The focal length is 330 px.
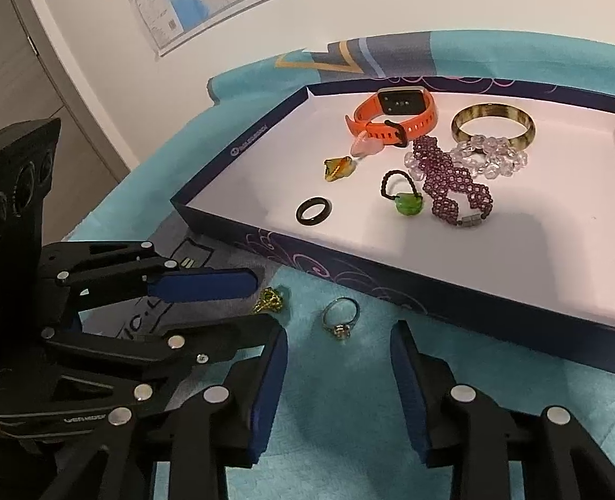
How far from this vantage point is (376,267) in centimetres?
12.4

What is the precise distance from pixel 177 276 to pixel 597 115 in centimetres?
29.0

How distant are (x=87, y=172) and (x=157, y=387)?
1.408m

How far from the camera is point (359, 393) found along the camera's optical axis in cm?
12.3

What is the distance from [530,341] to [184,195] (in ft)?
0.805

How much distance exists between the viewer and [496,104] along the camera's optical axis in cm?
20.0

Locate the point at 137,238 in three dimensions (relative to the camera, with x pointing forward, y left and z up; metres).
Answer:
(0.296, 0.171, 0.012)

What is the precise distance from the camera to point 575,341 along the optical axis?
3.16 inches

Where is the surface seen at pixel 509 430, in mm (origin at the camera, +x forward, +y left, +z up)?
(59, -48, -44)

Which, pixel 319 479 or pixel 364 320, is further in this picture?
pixel 364 320

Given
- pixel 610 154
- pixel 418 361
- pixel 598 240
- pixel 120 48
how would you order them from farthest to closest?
pixel 120 48, pixel 610 154, pixel 598 240, pixel 418 361

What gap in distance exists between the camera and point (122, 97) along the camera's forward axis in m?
0.914

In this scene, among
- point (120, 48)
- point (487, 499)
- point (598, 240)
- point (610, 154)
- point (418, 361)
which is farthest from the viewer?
point (120, 48)

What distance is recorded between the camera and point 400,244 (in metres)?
0.164

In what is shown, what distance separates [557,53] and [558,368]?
11.33 inches

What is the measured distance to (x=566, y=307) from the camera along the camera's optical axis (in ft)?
0.341

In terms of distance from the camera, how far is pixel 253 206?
0.787 feet

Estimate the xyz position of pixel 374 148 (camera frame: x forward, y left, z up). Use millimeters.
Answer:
(225, -47, 73)

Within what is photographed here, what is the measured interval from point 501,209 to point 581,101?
0.398ft

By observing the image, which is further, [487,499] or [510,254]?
[510,254]

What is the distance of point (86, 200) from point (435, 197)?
143.3 cm

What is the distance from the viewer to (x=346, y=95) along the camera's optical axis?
0.289m

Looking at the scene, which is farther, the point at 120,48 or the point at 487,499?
the point at 120,48
